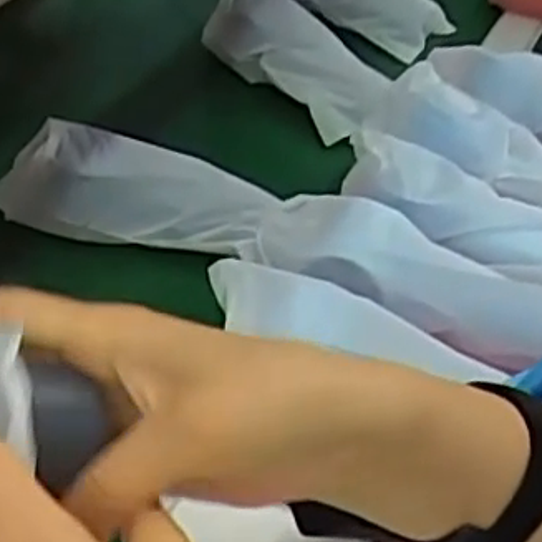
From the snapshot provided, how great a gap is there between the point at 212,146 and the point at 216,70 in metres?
0.082

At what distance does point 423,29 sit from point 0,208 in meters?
0.443

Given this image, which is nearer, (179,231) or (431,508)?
(431,508)

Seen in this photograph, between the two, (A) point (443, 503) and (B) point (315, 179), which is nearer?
(A) point (443, 503)

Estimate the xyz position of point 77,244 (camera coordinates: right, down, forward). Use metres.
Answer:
(-0.129, -0.018, 0.646)

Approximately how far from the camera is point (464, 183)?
60.9cm

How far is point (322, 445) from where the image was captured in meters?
0.318

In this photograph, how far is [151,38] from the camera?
974 mm

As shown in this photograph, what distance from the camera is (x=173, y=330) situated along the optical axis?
0.315 metres

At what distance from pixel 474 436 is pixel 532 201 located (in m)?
0.294

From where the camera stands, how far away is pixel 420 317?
534 mm

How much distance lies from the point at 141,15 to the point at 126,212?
1.354ft

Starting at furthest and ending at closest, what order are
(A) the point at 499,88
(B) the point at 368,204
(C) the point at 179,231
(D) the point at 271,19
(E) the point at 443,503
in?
(D) the point at 271,19 → (A) the point at 499,88 → (C) the point at 179,231 → (B) the point at 368,204 → (E) the point at 443,503

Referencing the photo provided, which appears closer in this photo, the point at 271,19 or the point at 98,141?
the point at 98,141

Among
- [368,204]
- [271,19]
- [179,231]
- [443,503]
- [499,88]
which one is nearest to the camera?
[443,503]

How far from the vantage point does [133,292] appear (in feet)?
2.165

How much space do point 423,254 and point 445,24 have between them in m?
0.446

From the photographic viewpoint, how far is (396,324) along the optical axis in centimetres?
50.8

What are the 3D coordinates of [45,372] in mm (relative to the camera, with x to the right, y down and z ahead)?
(-72, 32, 311)

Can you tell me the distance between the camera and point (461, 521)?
368 millimetres

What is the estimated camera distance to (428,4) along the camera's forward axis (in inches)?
35.40

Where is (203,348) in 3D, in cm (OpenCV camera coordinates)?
(-2.2, 2.5, 31.4)

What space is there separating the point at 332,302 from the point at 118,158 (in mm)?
201
